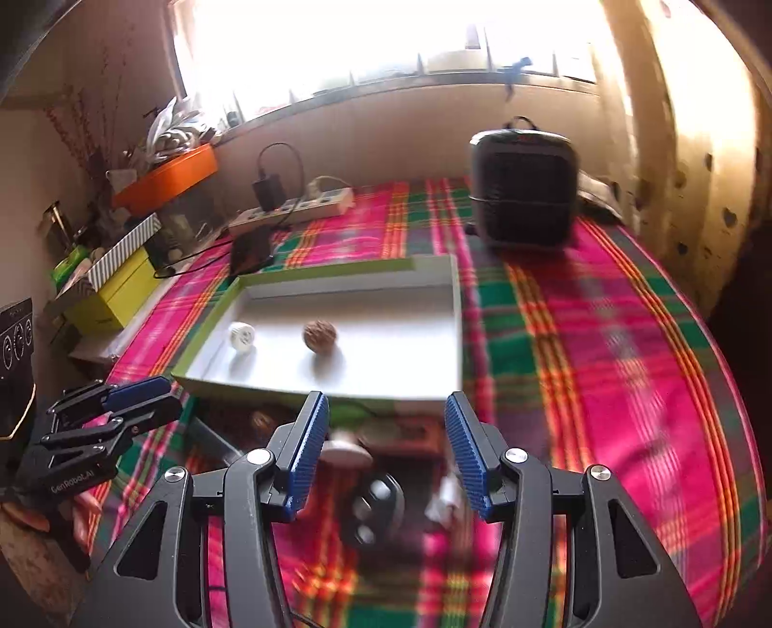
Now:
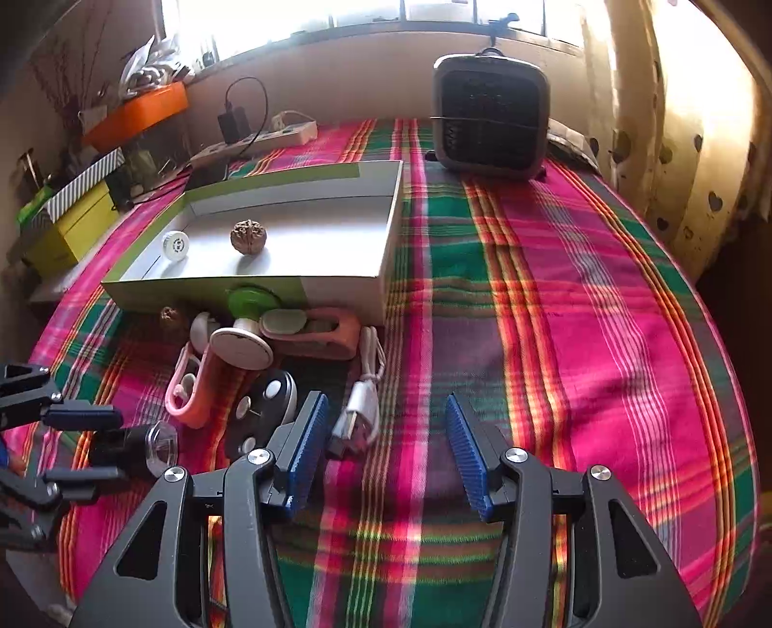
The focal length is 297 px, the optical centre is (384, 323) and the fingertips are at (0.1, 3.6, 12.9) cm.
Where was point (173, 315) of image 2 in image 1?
[267, 422]
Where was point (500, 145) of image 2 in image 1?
[537, 224]
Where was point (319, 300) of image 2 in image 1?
[406, 411]
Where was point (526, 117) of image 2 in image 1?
[558, 193]
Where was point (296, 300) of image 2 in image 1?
[386, 412]
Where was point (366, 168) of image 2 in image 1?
[421, 263]
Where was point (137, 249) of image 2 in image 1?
[200, 338]
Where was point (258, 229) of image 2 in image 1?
[330, 331]
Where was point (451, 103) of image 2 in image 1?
[489, 184]
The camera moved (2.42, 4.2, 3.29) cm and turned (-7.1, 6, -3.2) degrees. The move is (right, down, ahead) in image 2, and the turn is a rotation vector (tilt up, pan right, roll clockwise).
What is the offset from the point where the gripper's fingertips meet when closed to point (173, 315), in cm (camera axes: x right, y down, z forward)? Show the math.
Match in image 1: (267, 422)
Lens distortion: too large to triangulate
Estimated depth ≈ 13.7 cm
Right of the camera ≈ -11.9 cm
Down from the camera ≈ -0.5 cm
From the fingertips = (right, down, depth) - fingertips = (-11.9, -0.5, 13.7) - (0.1, 3.6, 12.9) = (-12.0, -4.1, 0.8) cm
Between the fingers? no
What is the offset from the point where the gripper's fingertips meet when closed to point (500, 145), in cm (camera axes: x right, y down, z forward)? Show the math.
Match in image 1: (537, 224)
Lens distortion: too large to triangulate
Estimated depth ≈ 22.6 cm
Right of the camera ≈ 10.9 cm
Down from the camera ≈ -16.6 cm
From the fingertips = (right, down, depth) - fingertips = (10.9, -16.6, 22.6) - (0.1, 3.6, 12.9) = (10.8, -20.2, 9.7) cm
Between the fingers? no
